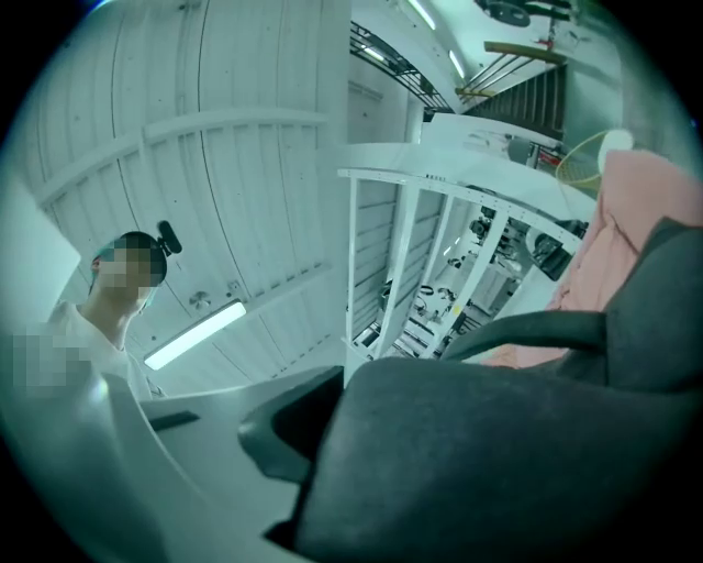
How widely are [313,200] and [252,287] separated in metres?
1.334

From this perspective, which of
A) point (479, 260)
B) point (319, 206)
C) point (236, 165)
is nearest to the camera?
point (479, 260)

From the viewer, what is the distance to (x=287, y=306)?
2.444 metres

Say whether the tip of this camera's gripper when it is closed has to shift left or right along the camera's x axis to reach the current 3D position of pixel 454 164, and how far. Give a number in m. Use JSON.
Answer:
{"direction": "right", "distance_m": 0.680}

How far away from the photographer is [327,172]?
1707 mm

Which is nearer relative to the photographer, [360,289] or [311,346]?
[360,289]

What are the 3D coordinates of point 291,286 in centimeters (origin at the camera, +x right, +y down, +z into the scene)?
(-84.3, 3.6, 217.9)

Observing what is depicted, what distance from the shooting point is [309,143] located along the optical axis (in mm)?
1512

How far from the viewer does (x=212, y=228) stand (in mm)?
1246

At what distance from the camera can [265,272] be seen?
191.9 cm

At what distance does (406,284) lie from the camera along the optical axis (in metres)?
1.360

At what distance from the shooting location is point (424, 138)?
2.429 meters

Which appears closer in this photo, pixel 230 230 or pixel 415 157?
pixel 415 157

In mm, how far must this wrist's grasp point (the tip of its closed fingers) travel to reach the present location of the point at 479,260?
857

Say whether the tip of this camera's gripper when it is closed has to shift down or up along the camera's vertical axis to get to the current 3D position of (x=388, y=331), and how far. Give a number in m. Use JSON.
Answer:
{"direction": "down", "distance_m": 0.403}

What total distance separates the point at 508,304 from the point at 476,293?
1.705ft

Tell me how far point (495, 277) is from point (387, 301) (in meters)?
1.157

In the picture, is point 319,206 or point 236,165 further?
point 319,206

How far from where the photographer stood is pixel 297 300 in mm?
2554

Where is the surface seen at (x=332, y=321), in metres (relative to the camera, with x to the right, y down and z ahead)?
(-0.462, 0.825, 3.541)

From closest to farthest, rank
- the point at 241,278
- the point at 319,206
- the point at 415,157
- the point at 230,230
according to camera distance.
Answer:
1. the point at 415,157
2. the point at 230,230
3. the point at 241,278
4. the point at 319,206

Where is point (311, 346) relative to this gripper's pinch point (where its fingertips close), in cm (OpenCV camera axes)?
(-92.1, 134.0, 336.4)

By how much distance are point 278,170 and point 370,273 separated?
1468 millimetres

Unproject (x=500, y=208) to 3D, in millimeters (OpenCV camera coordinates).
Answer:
(615, -316, 524)

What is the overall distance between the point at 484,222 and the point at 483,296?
4332 millimetres

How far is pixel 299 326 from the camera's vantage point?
285.5 cm

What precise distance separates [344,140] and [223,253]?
178.7 centimetres
